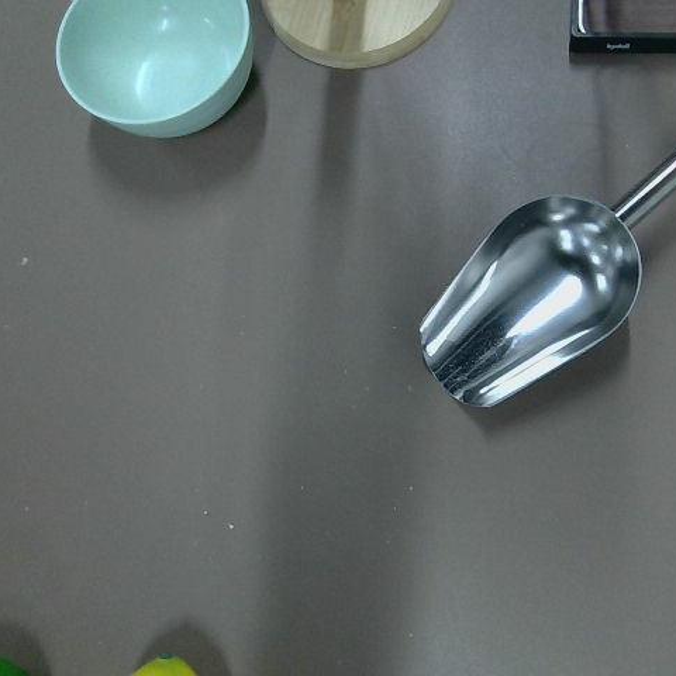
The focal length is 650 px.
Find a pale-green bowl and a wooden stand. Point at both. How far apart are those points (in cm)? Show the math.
Pale-green bowl: at (154, 66), depth ≈ 48.7 cm
Wooden stand: at (338, 34), depth ≈ 47.7 cm
Difference in the image plane ≈ 14.1 cm
Depth difference = 48.7 - 47.7 = 1.0 cm
Total distance = √(difference in the image plane² + depth difference²) = √(14.1² + 1.0²) = 14.1 cm
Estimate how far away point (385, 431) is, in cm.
42.1
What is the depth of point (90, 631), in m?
0.410
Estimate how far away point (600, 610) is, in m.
0.387
